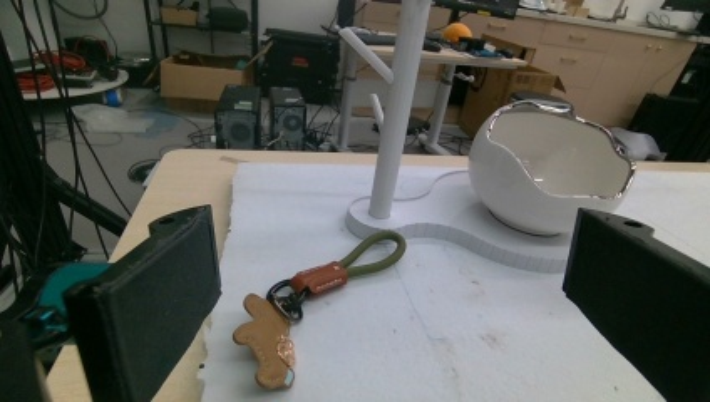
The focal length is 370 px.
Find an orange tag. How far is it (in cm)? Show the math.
Position in the image: (322, 278)
Opposite edges: (292, 287), (345, 271)
Size in pixels = √((345 − 292)² + (287 − 271)²) = 55 px
True size ≈ 4.0 cm
Distance from the camera = focal length × true size / size in pixels = 370 × 4.0 / 55 = 26.9 cm
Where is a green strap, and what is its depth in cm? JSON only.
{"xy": [385, 235], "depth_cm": 30.8}
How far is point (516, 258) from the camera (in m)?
0.31
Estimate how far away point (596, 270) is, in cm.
8.3
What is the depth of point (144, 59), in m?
2.60
